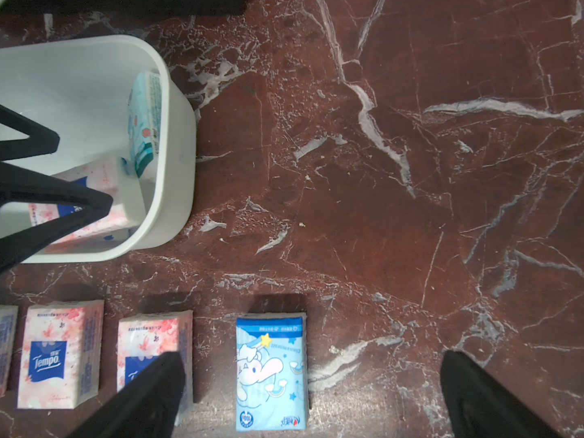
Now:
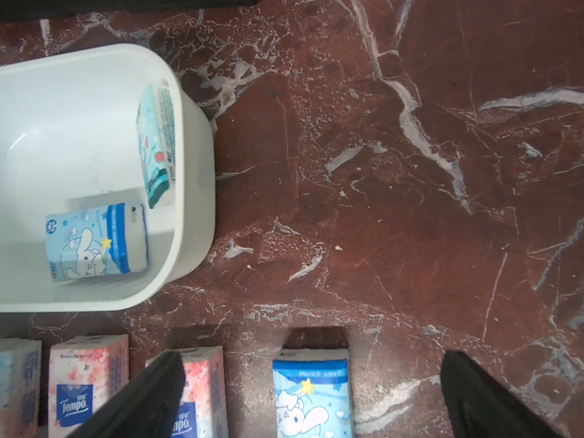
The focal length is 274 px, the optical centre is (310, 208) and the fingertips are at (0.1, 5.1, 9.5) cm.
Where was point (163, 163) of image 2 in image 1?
[149, 138]
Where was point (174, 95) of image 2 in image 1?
[164, 81]
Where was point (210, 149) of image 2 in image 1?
[193, 134]
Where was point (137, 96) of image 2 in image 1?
[129, 83]
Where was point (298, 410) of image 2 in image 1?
[256, 361]
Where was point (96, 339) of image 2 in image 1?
[73, 302]
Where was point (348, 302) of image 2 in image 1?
[308, 272]
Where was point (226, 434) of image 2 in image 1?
[191, 392]
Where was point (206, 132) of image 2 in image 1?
[190, 118]
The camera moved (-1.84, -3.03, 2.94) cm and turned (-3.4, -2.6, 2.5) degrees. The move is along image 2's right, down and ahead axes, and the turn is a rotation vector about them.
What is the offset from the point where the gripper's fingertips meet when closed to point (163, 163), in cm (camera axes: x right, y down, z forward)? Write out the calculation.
Match in image 1: (149, 138)
Lens distortion: small, but non-square pixels can throw off triangulation
Depth by eye ≈ 18.7 cm
Right of the camera ≈ -10.0 cm
Down from the camera ≈ -2.9 cm
From the fingertips = (right, down, depth) − fingertips = (-10.0, -2.9, 18.7) − (0.1, 5.1, 9.5) = (-10.1, -8.0, 9.2) cm
Would closing now pinch that exact spot? no
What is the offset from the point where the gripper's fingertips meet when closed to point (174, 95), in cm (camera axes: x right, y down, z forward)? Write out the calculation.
Match in image 1: (164, 81)
Lens distortion: small, but non-square pixels can throw off triangulation
Depth by eye ≈ 17.4 cm
Right of the camera ≈ -8.6 cm
Down from the camera ≈ -6.7 cm
From the fingertips = (right, down, depth) − fingertips = (-8.6, -6.7, 17.4) − (0.1, 5.1, 9.5) = (-8.7, -11.8, 7.9) cm
Would closing now pinch that exact spot? no
